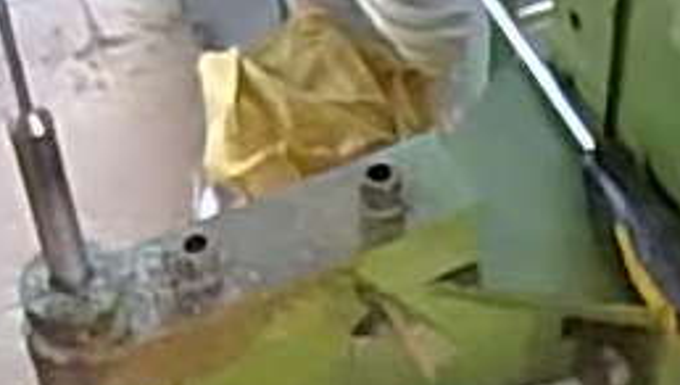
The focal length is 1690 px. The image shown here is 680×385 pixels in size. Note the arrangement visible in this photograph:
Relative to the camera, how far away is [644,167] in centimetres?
72.7

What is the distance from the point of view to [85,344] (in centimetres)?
65.7

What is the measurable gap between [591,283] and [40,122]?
27.0 centimetres

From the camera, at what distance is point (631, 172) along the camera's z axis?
0.727 metres

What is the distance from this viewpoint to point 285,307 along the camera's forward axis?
0.684m

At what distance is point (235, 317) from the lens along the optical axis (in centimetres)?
67.6

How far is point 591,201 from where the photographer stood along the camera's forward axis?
73.4 centimetres

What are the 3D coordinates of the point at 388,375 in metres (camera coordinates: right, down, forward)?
(0.022, 0.081, 0.753)

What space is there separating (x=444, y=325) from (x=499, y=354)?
0.040 metres

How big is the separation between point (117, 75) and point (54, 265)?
4.392 ft

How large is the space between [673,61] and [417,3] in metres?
1.006

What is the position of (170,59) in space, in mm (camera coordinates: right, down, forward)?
(-195, -153, 1952)

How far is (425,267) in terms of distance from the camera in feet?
2.346

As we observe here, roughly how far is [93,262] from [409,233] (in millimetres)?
130

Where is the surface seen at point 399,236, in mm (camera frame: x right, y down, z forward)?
(25, 18, 699)

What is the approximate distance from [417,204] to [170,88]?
126.2cm

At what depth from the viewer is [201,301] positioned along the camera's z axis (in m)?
0.676

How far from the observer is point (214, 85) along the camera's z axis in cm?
165.5
